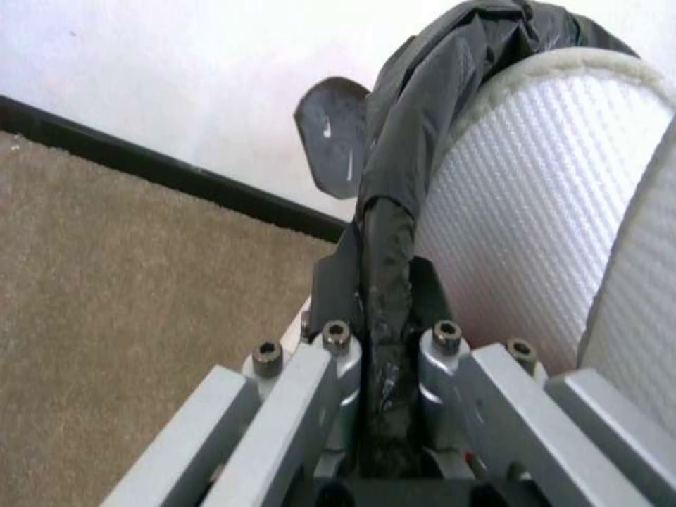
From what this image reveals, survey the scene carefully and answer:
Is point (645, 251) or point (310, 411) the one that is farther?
point (645, 251)

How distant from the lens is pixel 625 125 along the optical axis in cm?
11.9

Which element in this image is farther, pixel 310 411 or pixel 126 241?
pixel 126 241

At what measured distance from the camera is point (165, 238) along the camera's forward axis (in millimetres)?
527

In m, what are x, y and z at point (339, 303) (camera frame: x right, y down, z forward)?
(0.001, 0.011, 0.101)

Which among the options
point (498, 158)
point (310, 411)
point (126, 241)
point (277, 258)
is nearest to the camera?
point (310, 411)

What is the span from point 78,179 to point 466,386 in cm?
60.0

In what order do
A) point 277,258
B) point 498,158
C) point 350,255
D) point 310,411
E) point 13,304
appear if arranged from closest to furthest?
1. point 310,411
2. point 350,255
3. point 498,158
4. point 13,304
5. point 277,258

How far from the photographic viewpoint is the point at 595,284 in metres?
0.142

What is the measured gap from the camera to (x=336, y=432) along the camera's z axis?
0.087 metres

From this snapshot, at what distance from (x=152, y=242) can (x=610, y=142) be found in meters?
0.547

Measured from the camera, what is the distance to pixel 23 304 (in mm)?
424

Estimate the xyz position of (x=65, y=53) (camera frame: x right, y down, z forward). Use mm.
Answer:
(-317, -175, 394)

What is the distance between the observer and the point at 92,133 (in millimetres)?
484

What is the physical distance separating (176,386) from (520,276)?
451 mm

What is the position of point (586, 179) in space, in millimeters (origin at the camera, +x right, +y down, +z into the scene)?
(96, -21, 130)

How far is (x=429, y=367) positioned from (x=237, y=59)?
1.250 feet

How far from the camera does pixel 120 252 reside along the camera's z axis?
493 mm

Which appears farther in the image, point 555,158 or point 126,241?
point 126,241

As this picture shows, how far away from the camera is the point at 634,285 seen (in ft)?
0.420

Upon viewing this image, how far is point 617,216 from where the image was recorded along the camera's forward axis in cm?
13.1

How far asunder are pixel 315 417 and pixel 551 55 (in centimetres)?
12.5

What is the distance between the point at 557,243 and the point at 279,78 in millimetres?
342
